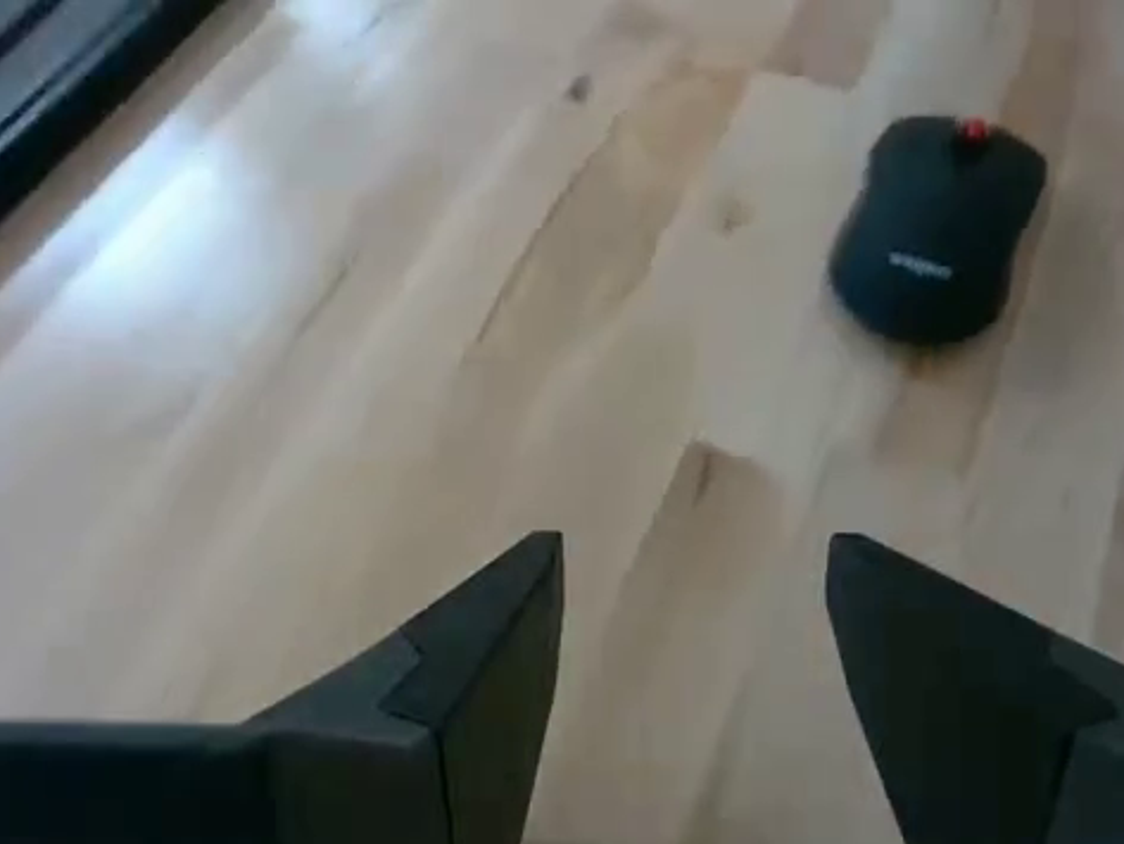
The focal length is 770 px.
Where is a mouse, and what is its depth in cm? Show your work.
Location: (920, 262)
Endpoints: (857, 203), (1012, 255)
Size in the image = √((1012 - 857)² + (255 - 203)²) = 163 px
Real size ≈ 5.5 cm
Distance = focal length · real size / size in the image = 770 · 5.5 / 163 = 26.0 cm
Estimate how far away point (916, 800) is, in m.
0.083
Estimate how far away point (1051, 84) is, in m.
0.324
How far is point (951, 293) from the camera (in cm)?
24.9
